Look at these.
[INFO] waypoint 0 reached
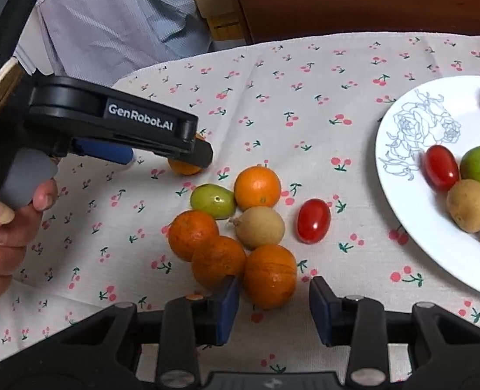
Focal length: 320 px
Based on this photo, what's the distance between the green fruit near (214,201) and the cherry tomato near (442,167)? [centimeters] 14.6 cm
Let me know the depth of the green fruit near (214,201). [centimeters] 21.0 cm
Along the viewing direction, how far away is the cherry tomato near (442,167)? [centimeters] 16.7 cm
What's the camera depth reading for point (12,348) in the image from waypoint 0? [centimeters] 20.7 cm
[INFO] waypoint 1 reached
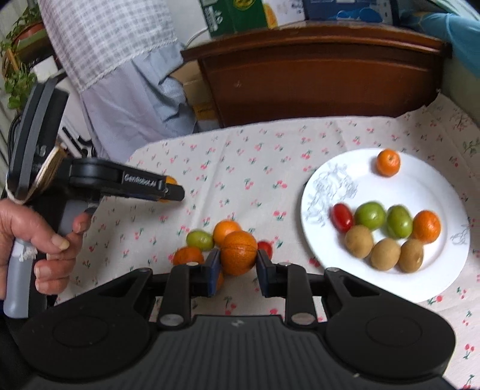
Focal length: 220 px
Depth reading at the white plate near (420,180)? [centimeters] 21.1 cm
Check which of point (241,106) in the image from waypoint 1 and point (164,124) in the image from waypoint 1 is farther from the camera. Point (164,124) in the image from waypoint 1
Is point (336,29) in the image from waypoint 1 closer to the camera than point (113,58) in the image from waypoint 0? Yes
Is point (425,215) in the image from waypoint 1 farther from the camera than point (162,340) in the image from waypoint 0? Yes
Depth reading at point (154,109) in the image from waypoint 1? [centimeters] 57.4 cm
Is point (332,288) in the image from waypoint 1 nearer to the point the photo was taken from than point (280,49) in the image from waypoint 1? Yes
